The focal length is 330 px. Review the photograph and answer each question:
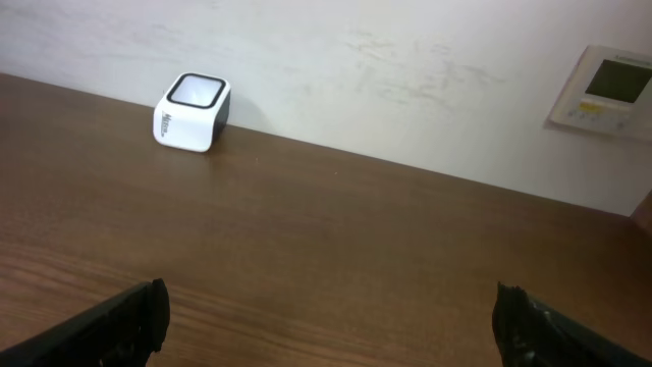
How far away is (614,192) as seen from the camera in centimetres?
61.4

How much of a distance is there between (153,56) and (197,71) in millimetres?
83

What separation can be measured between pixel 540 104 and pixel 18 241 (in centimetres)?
72.2

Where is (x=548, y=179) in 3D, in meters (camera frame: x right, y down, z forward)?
(0.425, -0.004, 0.618)

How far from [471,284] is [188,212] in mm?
336

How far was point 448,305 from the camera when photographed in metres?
0.340

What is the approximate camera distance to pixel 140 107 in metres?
0.625

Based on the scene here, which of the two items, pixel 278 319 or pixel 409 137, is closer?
pixel 278 319

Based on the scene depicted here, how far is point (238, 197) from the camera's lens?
43.4 cm

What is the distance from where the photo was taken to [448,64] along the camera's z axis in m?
0.543

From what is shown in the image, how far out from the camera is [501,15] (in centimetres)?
50.1

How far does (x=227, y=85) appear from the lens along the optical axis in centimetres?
55.4

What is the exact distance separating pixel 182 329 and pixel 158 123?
1.117 ft

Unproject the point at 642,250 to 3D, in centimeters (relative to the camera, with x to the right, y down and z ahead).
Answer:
(51.8, 11.0, 53.2)

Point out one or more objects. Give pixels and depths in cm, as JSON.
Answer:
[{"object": "wall control panel", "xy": [609, 87], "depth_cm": 52.5}, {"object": "scanner", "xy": [192, 112], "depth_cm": 49.3}]

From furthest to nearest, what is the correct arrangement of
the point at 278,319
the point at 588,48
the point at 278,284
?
the point at 588,48 > the point at 278,284 > the point at 278,319

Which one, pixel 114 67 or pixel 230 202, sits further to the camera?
pixel 114 67

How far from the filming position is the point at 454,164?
2.049 feet
